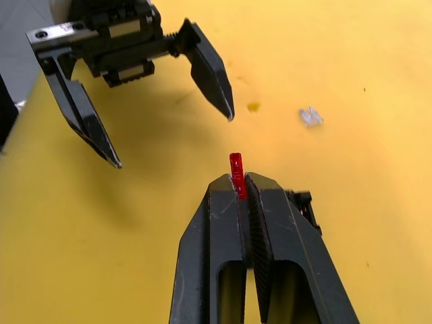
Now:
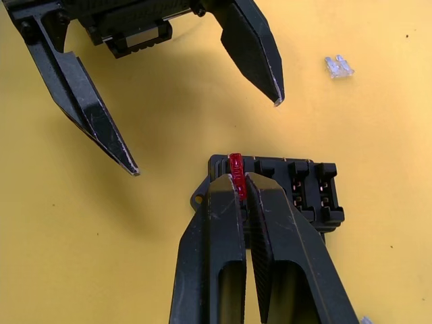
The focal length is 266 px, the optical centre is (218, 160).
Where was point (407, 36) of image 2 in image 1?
[364, 89]
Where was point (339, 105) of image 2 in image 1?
[313, 148]
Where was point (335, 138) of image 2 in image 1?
[312, 175]
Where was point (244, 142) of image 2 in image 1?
hidden
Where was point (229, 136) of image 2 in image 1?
hidden
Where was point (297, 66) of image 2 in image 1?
[276, 118]
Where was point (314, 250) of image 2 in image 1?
on the gripper
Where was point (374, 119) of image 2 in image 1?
[343, 158]
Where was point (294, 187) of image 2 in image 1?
hidden
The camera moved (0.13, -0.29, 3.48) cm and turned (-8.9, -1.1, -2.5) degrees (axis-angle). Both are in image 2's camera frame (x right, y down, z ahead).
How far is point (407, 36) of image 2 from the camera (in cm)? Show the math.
In image 1: (364, 89)
Lens distortion: small
Without the rotation = (364, 89) rotated by (8.9, 1.1, 2.5) degrees = (383, 49)
Shift in x = 383 - 407 = -24 px
Pixels from centre = 383 - 218 = 165 px
Depth = (focal length * move right - pixels from centre * move ahead) / shift = (266 * 0.13 - 165 * 3.48) / (-24) = (34.58 - 574.2) / (-24) = -539.62 / (-24) = 22.5 cm
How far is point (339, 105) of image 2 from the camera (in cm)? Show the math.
In image 1: (313, 148)
Lens distortion: small
Without the rotation = (313, 148) rotated by (8.9, 1.1, 2.5) degrees = (322, 110)
Shift in x = 322 - 339 = -17 px
Pixels from centre = 322 - 218 = 104 px
Depth = (focal length * move right - pixels from centre * move ahead) / shift = (266 * 0.13 - 104 * 3.48) / (-17) = (34.58 - 361.92) / (-17) = -327.34 / (-17) = 19.3 cm
